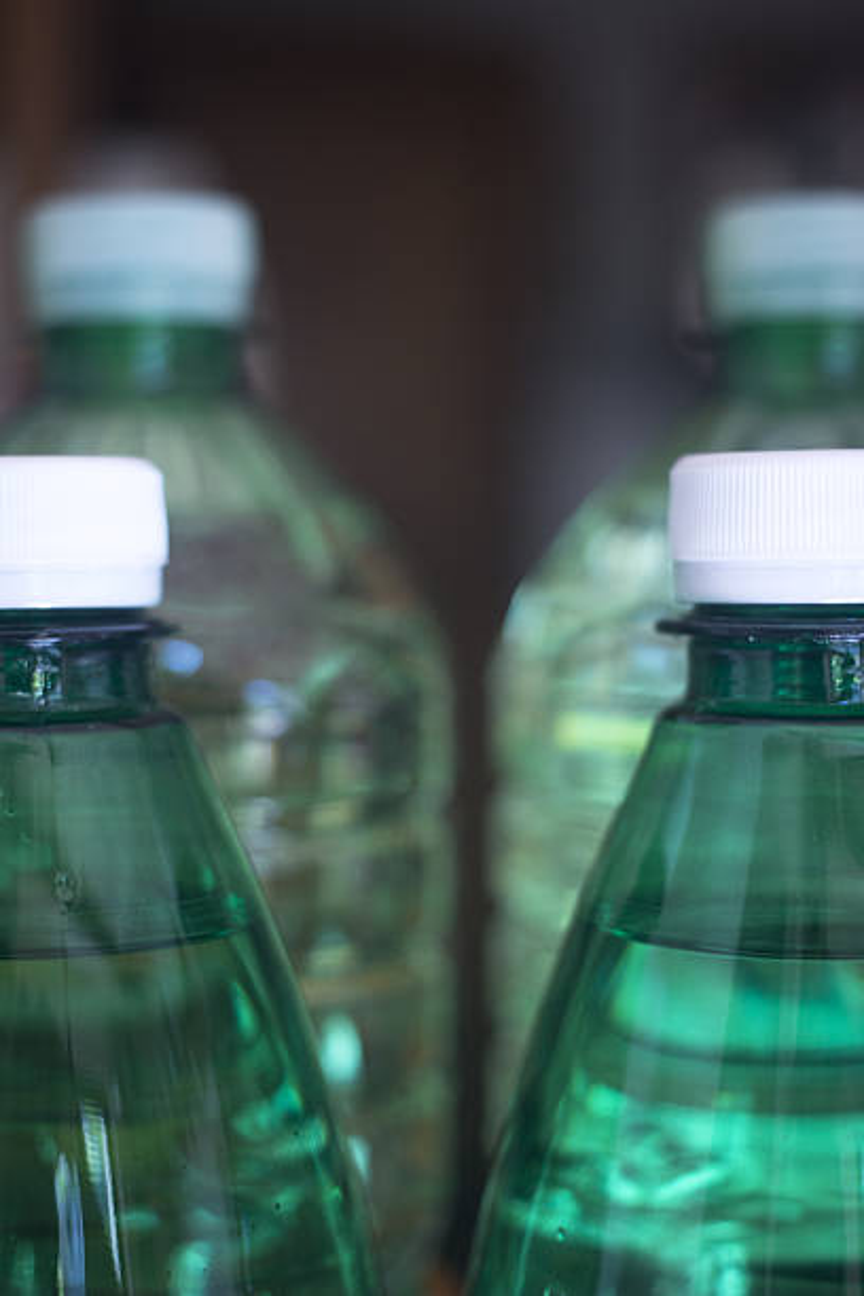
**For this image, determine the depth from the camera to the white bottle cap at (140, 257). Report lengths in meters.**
0.316 m from the camera.

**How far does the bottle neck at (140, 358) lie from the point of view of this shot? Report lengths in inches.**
Its depth is about 13.0 in.

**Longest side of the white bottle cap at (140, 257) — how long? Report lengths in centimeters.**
About 3.0 cm.

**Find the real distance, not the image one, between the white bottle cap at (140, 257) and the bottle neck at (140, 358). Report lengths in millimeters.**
Close to 18 mm.

